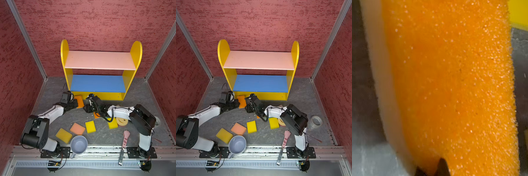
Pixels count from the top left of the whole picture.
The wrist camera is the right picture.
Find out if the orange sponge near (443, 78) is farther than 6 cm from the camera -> yes
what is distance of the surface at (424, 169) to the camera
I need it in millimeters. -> about 92 mm
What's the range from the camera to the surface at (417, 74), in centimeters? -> about 8.7 cm
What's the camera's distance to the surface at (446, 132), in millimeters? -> about 97 mm
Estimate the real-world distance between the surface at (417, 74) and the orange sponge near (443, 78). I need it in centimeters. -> about 1.2 cm
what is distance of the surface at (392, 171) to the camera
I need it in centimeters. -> about 16.4 cm
